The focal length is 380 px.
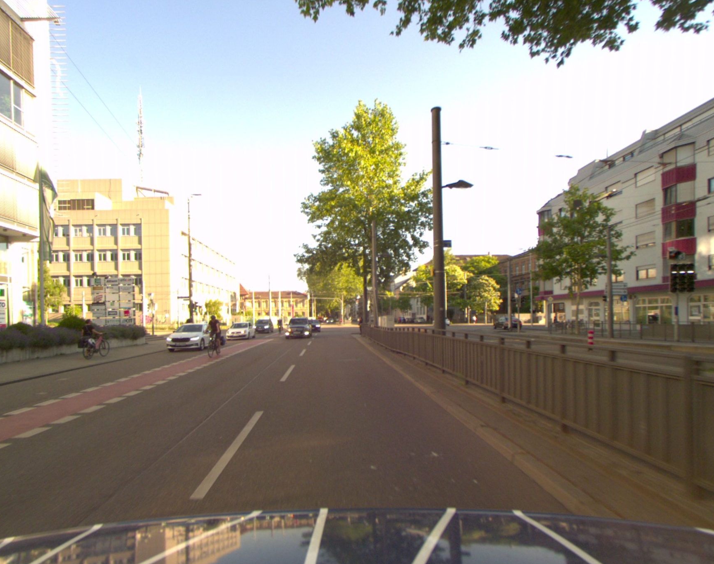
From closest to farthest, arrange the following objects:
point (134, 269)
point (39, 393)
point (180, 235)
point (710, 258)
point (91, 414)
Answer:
point (91, 414) < point (39, 393) < point (710, 258) < point (134, 269) < point (180, 235)

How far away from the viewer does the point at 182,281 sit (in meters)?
71.2

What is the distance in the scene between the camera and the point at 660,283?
33897mm

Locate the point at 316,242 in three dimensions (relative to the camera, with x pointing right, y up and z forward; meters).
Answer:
(-2.95, 2.61, 26.25)

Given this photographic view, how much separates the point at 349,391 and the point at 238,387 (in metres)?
2.71

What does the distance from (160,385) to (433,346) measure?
703 centimetres

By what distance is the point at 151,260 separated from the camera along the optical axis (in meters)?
66.3

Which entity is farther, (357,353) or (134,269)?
(134,269)

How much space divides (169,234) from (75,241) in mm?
17380

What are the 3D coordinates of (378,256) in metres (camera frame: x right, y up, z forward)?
(1.18, 1.53, 24.73)

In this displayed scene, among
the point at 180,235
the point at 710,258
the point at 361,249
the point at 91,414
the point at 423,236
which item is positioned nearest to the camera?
the point at 91,414

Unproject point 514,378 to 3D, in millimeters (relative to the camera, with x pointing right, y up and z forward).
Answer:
(1999, -1257, 4956)

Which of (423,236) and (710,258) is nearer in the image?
(423,236)

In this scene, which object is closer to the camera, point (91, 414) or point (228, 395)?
point (91, 414)

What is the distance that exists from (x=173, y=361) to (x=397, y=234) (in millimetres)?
14963

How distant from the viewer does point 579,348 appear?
769 inches

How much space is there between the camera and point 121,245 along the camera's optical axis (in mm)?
65878

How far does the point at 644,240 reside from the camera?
1413 inches

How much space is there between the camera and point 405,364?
1163 cm

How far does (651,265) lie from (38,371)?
4281 centimetres

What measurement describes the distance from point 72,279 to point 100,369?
67095 millimetres

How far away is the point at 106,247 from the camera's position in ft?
216

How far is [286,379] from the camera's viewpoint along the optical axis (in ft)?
32.2
